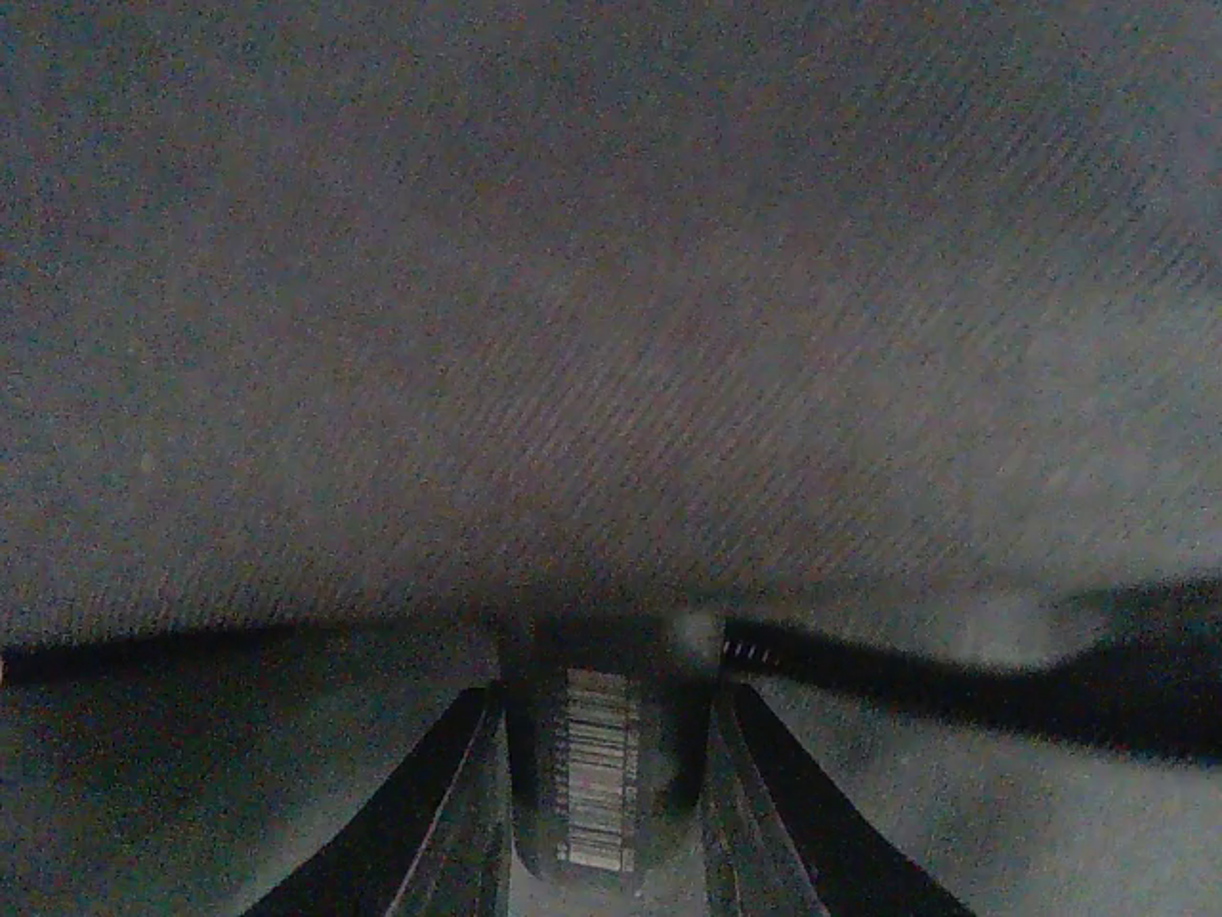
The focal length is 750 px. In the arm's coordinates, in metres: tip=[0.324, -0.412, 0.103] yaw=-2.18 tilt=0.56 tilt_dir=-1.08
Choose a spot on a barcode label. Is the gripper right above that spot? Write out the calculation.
Barcode label: pixel (600, 746)
Spot straight below the gripper: (609, 731)
Error right in the image: about -0.006 m
Error up in the image: about 0.005 m (as if seen from straight overhead; perspective puts the point's pixel below the landing spot)
Image right, in the arm's axes = (cos(yaw), sin(yaw)) = (cos(-2.18), sin(-2.18)) = (-0.572, -0.820)
Image up, in the arm's axes = (-sin(yaw), cos(yaw)) = (0.820, -0.572)
Move = error right * image right + error up * image up = -0.006 * (-0.572, -0.820) + 0.005 * (0.820, -0.572) = (0.008, 0.002) m
Goal = tip + move = (0.324, -0.412) + (0.008, 0.002) = (0.332, -0.410) m
Length of the move = sqrt(0.008^2 + 0.002^2) = 0.008 m
Lined up (within 0.02 m)? 0.008 < 0.02, so yes
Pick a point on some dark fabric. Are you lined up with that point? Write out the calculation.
Dark fabric: pixel (409, 306)
Spot straight below the gripper: (609, 731)
Error right in the image: about -0.025 m
Error up in the image: about 0.048 m
Image right, in the arm's axes = (cos(yaw), sin(yaw)) = (cos(-2.18), sin(-2.18)) = (-0.572, -0.820)
Image up, in the arm's axes = (-sin(yaw), cos(yaw)) = (0.820, -0.572)
Move = error right * image right + error up * image up = -0.025 * (-0.572, -0.820) + 0.048 * (0.820, -0.572) = (0.054, -0.007) m
Goal = tip + move = (0.324, -0.412) + (0.054, -0.007) = (0.378, -0.419) m
Length of the move = sqrt(0.054^2 + (-0.007)^2) = 0.054 m
Lined up (within 0.02 m)? 0.054 >= 0.02, so no
